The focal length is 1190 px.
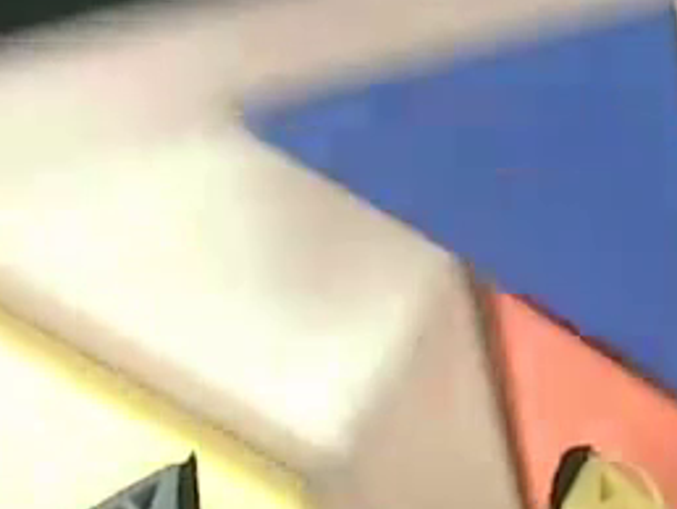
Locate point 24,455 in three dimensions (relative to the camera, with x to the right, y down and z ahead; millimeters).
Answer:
(-41, 26, 154)

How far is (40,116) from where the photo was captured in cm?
14.7

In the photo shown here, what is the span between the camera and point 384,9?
0.14 m

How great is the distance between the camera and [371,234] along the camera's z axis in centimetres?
15.2

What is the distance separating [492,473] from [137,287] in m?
0.05

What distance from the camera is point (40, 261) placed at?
0.15 meters

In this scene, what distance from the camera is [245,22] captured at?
0.14 meters

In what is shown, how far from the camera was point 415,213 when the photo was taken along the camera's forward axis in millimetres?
150

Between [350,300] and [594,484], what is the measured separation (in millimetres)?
45

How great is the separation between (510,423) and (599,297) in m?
0.02

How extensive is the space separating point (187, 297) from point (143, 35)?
0.03 meters

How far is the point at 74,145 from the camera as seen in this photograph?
0.15m

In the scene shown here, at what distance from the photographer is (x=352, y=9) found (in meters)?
0.14

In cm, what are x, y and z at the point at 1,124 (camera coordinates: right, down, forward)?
(-4.2, -1.6, 14.6)

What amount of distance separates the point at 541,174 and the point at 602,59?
0.050 ft

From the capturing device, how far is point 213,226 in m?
0.15

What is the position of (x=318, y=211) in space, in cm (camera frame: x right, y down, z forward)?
(-0.3, -0.5, 15.1)

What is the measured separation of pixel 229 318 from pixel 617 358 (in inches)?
1.99
